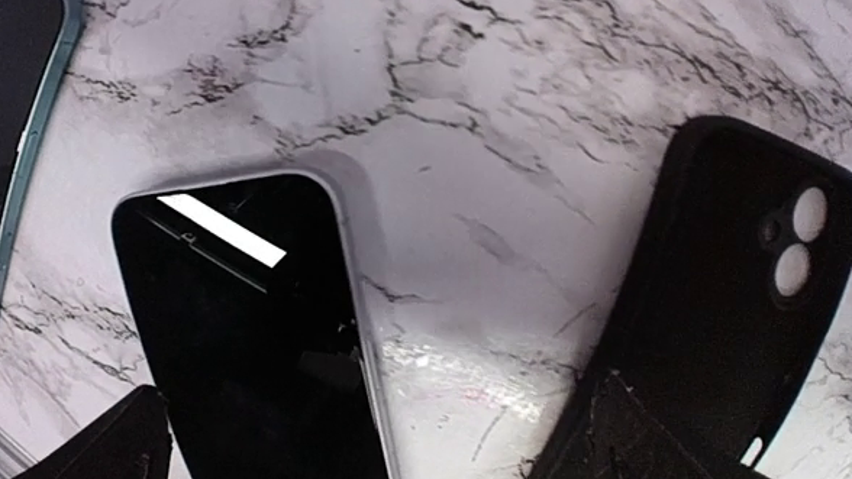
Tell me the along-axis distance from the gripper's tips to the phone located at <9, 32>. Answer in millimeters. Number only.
75
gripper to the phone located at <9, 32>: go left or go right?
left
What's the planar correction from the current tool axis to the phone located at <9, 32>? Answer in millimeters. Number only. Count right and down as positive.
-121, -71
